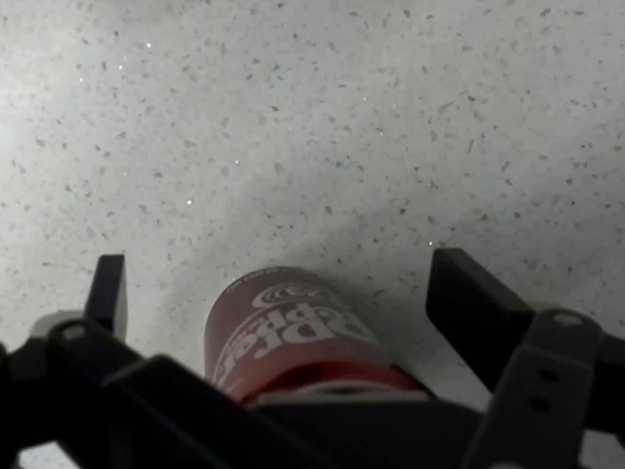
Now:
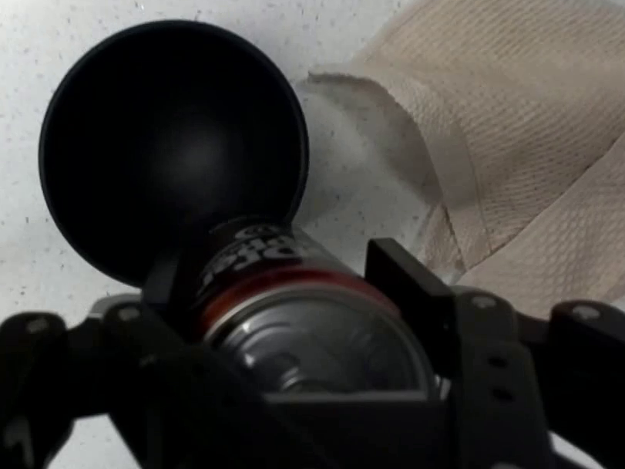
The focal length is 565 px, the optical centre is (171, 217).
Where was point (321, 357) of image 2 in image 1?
moved
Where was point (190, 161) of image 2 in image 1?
out of view
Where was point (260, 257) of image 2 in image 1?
moved
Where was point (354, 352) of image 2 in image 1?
moved
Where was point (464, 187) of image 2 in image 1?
out of view
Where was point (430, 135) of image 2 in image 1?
out of view
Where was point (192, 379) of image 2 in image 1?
on the gripper
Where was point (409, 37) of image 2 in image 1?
out of view
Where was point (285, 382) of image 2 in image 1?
moved
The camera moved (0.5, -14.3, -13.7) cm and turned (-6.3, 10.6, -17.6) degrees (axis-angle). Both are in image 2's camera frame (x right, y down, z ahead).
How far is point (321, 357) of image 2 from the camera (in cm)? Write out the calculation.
In image 1: it moved, so can't triangulate
Estimated depth ≈ 12.9 cm
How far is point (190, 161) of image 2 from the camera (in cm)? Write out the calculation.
In image 1: out of view, so can't triangulate
Estimated depth ≈ 30.8 cm
